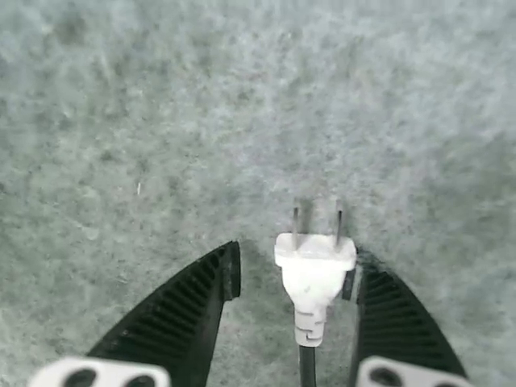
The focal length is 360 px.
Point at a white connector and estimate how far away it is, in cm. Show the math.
Position in the image: (314, 261)
Endpoints: (283, 283), (355, 264)
Span in pixels = sqrt((355 - 283)**2 + (283 - 264)**2) = 74 px
Actual span ~ 2.2 cm
Depth = focal length * actual span / span in pixels = 360 * 2.2 / 74 = 10.7 cm
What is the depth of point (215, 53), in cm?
9.8
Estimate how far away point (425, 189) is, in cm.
10.1
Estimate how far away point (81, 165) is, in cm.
12.2
